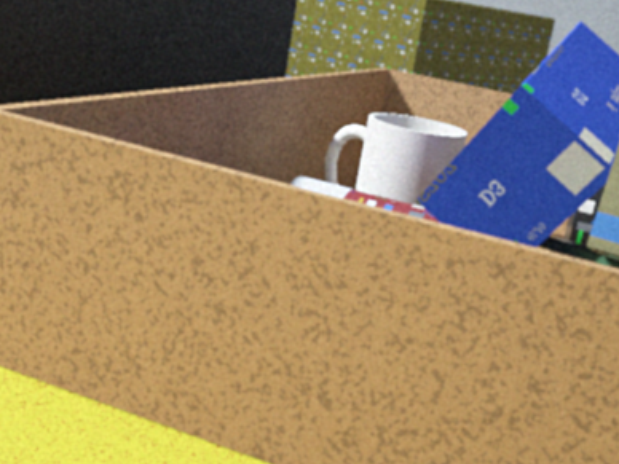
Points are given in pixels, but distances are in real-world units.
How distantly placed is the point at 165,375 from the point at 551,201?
0.21 metres

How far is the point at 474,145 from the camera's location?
47.0cm

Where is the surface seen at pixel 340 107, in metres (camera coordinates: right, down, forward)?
(0.029, -0.115, 0.834)

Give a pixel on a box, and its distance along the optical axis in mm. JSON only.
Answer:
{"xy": [543, 145], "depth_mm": 453}

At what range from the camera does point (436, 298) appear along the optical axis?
1.123ft

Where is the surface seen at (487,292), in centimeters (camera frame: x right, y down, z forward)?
(6.7, 2.3, 33.4)

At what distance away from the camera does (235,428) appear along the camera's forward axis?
15.32 inches

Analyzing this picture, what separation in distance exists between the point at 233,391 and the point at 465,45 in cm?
188.4

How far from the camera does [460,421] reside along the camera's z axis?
348 mm

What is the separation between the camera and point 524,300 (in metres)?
0.33

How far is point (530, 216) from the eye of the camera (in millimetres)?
471

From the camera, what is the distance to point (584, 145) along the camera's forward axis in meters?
0.44

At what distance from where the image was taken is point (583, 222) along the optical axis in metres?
0.73
